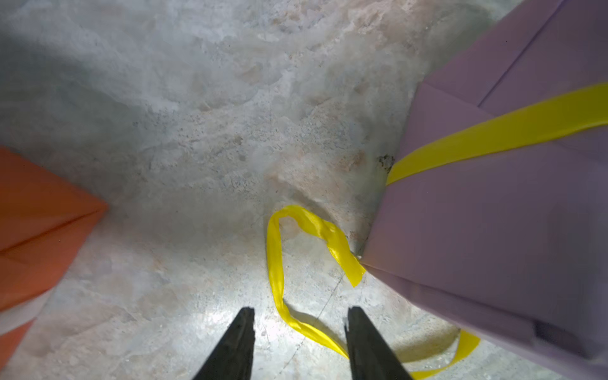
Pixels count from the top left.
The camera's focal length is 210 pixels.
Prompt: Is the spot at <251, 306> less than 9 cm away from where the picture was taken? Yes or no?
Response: No.

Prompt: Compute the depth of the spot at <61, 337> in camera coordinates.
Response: Looks like 14.0 cm.

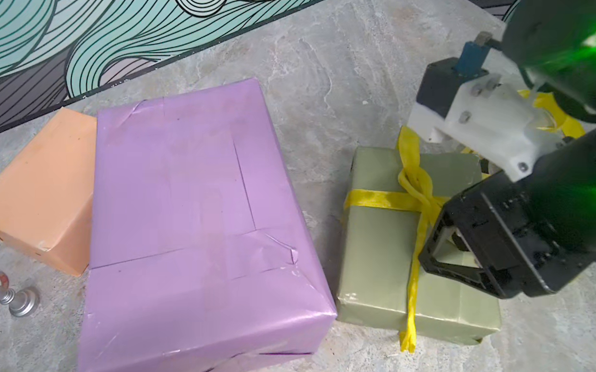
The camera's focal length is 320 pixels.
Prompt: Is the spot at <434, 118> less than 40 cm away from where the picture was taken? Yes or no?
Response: Yes.

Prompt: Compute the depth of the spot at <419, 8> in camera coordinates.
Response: Looks like 67.2 cm.

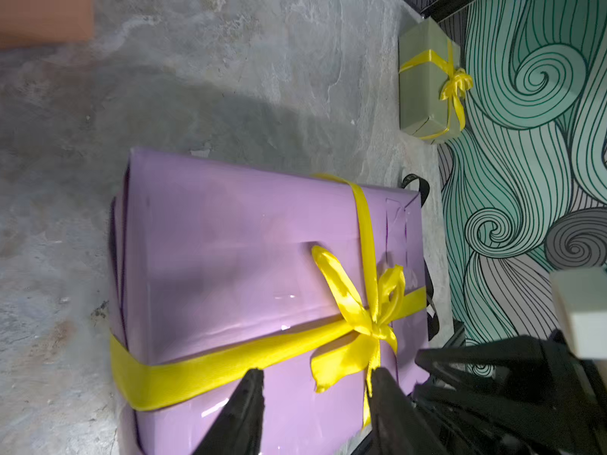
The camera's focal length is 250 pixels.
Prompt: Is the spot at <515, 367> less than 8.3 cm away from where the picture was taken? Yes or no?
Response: No.

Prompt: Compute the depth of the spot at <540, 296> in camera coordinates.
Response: Looks like 54.8 cm.

